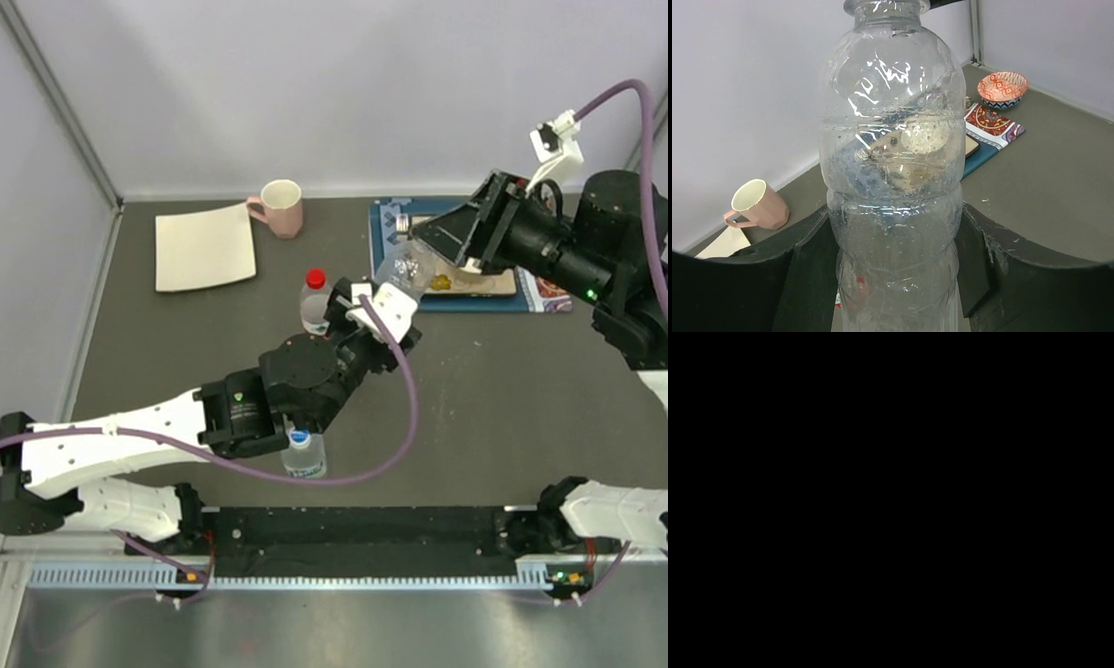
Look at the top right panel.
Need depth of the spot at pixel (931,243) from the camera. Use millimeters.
92 mm
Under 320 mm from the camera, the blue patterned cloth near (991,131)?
no
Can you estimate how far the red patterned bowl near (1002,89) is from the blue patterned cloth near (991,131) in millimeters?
129 mm
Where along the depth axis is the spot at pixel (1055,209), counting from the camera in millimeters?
493 mm
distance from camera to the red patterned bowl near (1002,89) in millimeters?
688 mm
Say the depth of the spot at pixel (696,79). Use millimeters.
538 mm
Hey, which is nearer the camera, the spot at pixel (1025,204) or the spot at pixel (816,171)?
the spot at pixel (1025,204)
